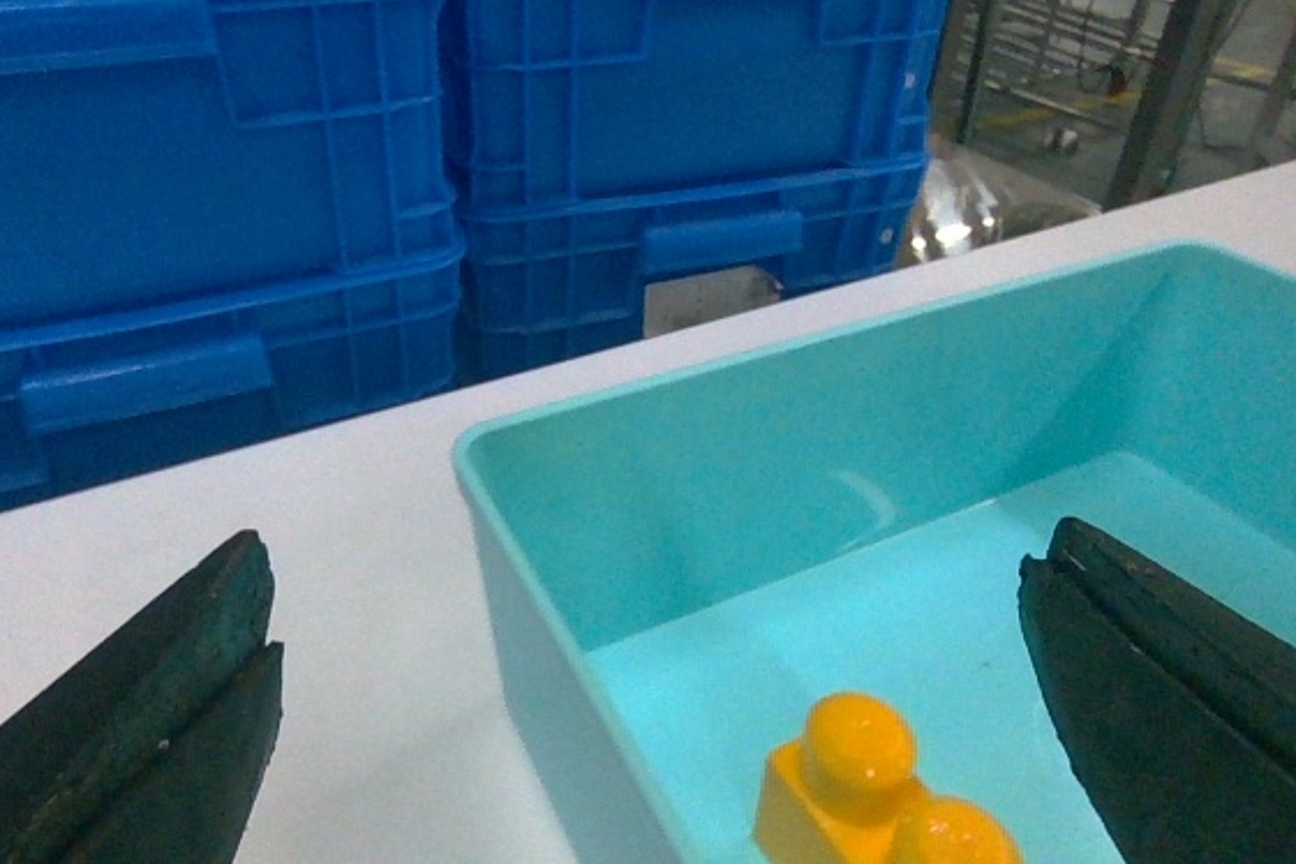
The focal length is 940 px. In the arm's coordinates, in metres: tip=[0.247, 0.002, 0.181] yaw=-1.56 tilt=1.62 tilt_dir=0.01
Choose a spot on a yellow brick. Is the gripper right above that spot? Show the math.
Yellow brick: pixel (879, 805)
Going straight down, the gripper lands: below the image
Error right in the image: about 0.053 m
Error up in the image: about 0.056 m
Image right, in the arm's axes = (cos(yaw), sin(yaw)) = (cos(-1.56), sin(-1.56)) = (0.011, -1.000)
Image up, in the arm's axes = (-sin(yaw), cos(yaw)) = (1.000, 0.011)
Move = error right * image right + error up * image up = 0.053 * (0.011, -1.000) + 0.056 * (1.000, 0.011) = (0.057, -0.052) m
Target = tip + move = (0.247, 0.002) + (0.057, -0.052) = (0.304, -0.050) m
Length of the move = sqrt(0.057^2 + (-0.052)^2) = 0.077 m
Lined up (within 0.02 m)? 0.077 >= 0.02, so no
